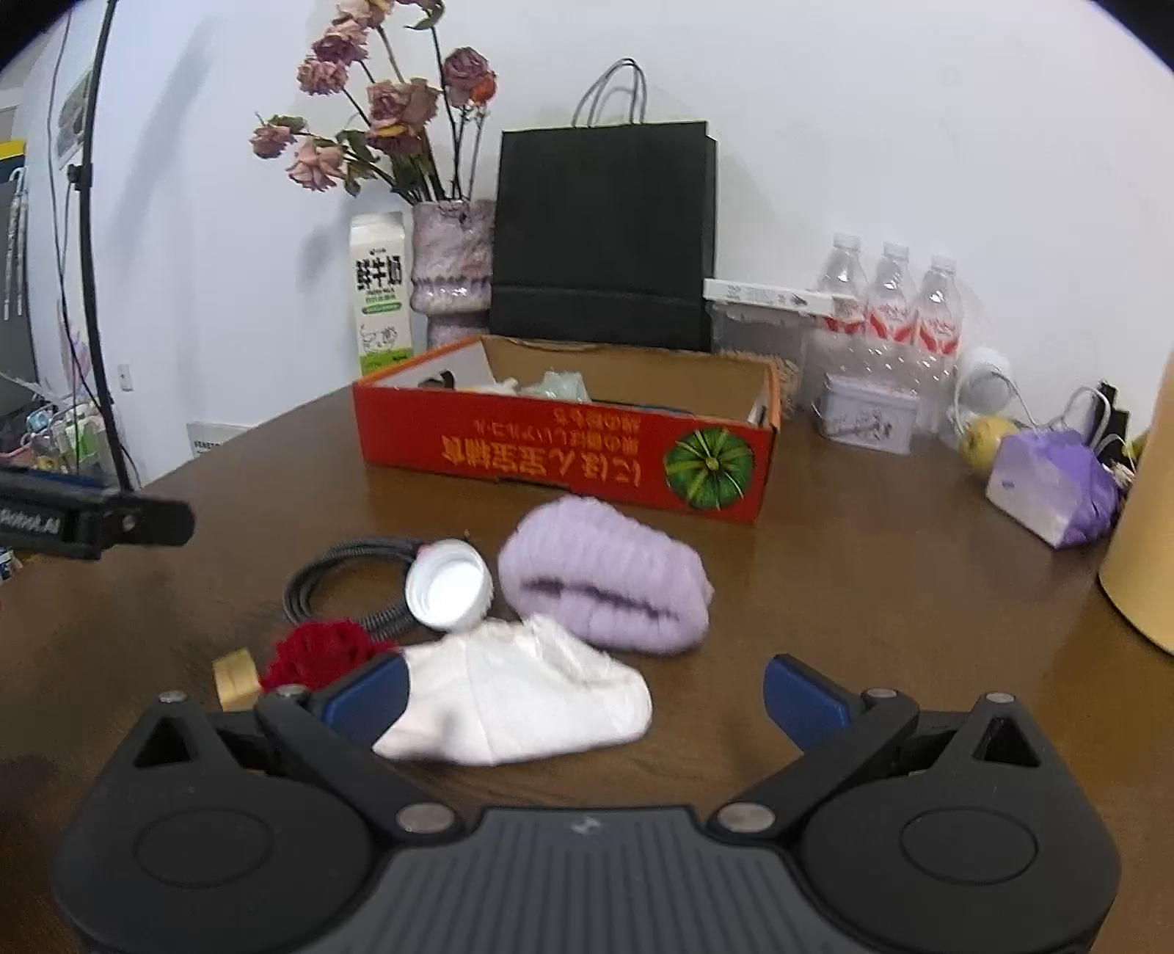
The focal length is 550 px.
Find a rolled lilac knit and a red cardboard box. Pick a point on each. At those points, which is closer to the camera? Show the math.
Rolled lilac knit: at (606, 577), depth ≈ 23.4 cm
Red cardboard box: at (558, 456), depth ≈ 37.9 cm
Depths: 23.4 < 37.9
Closer: rolled lilac knit
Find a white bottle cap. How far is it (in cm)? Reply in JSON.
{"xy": [448, 584], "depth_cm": 24.8}
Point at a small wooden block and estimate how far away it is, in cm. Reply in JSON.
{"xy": [237, 679], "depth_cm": 20.1}
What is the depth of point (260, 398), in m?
0.976
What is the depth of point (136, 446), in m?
1.270
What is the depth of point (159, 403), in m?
1.124
